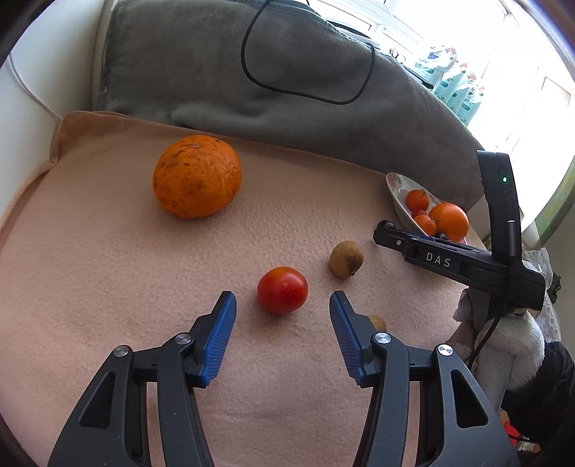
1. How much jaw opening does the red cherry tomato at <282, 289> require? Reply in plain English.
Looks like 0.031 m.
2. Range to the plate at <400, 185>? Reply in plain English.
It's roughly 0.324 m from the lens.
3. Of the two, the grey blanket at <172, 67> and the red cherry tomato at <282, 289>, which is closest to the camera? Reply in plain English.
The red cherry tomato, it seems.
